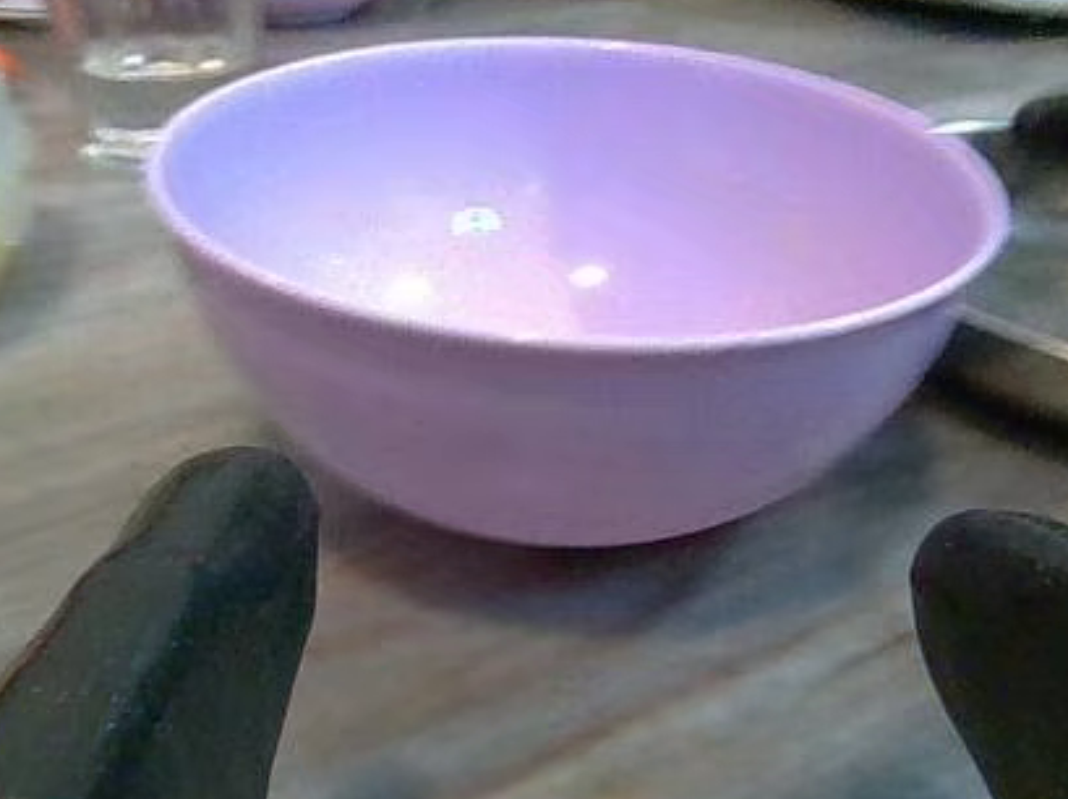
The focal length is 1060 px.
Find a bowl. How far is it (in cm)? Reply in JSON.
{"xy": [552, 291], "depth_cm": 23.9}
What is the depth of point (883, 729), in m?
0.161
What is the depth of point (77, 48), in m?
0.316
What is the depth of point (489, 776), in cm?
15.1
